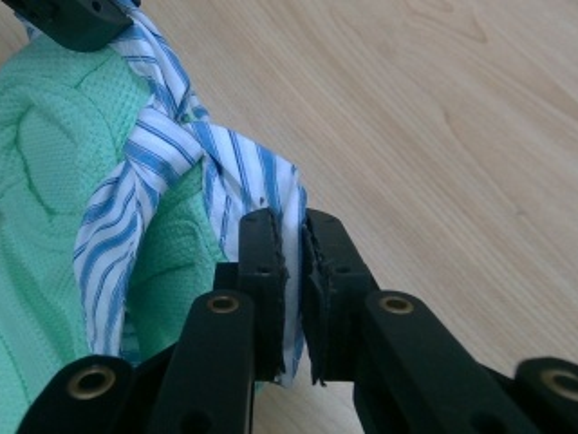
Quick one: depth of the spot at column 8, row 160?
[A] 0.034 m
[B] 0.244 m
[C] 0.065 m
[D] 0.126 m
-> [D]
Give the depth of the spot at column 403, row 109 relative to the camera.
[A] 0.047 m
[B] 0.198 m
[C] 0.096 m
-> [B]
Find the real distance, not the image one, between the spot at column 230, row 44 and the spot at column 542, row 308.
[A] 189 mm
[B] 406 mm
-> [A]
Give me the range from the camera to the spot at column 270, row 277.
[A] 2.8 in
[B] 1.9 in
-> [A]
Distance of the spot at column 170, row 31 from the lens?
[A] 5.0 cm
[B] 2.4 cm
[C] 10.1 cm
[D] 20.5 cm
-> [D]
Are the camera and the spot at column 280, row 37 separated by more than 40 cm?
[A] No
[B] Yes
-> [A]
